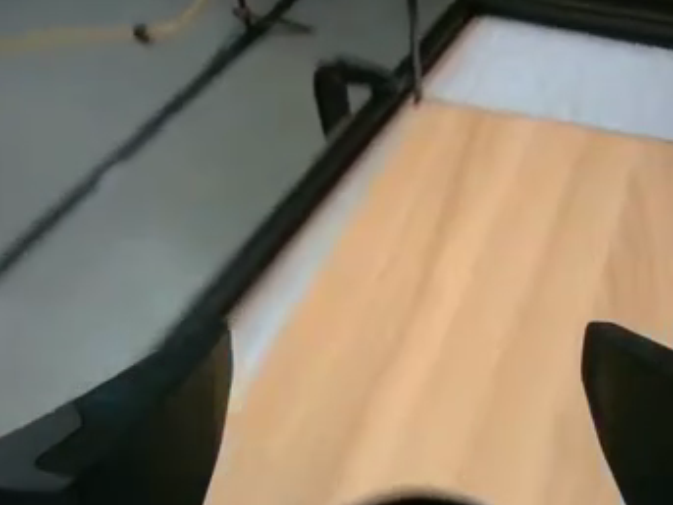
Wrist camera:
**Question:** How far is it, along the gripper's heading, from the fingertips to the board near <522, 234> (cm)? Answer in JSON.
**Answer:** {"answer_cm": 25.1}

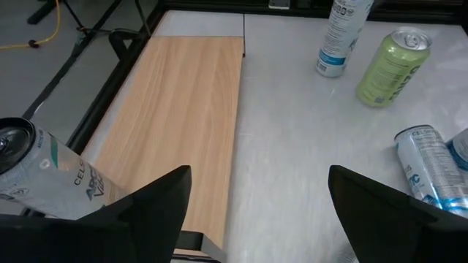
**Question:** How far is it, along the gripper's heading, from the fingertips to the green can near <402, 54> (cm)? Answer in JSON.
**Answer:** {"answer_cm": 25.6}

